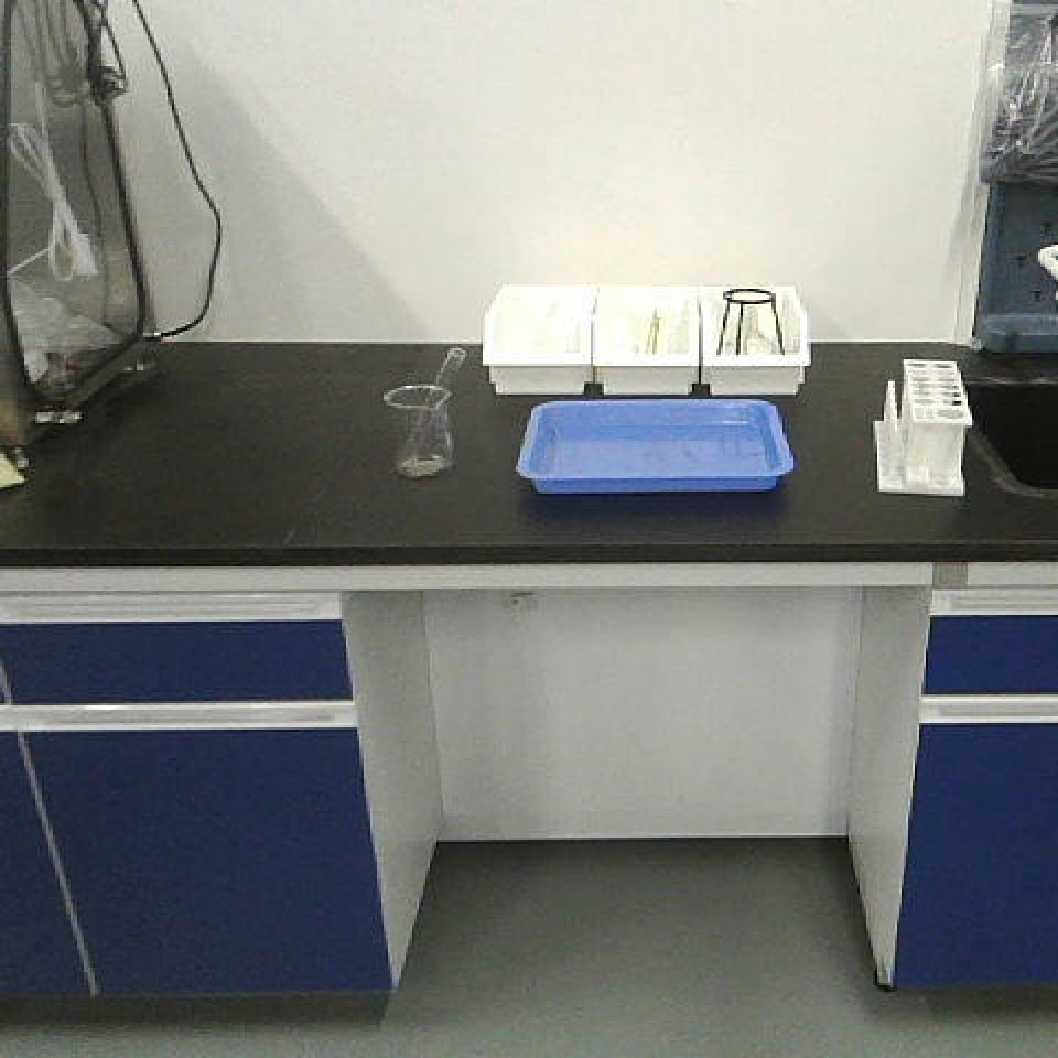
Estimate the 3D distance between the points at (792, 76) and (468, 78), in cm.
50.5
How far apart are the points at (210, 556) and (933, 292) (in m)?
1.187
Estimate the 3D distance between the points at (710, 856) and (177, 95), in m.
1.512
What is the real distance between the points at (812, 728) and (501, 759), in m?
0.502
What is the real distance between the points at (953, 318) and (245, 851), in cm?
134.0
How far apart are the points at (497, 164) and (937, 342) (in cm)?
78.0
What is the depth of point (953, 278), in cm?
179.5
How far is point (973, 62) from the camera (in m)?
1.679
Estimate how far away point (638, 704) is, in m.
1.706
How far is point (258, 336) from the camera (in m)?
1.861
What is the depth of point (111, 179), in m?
1.705
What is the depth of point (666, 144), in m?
1.716
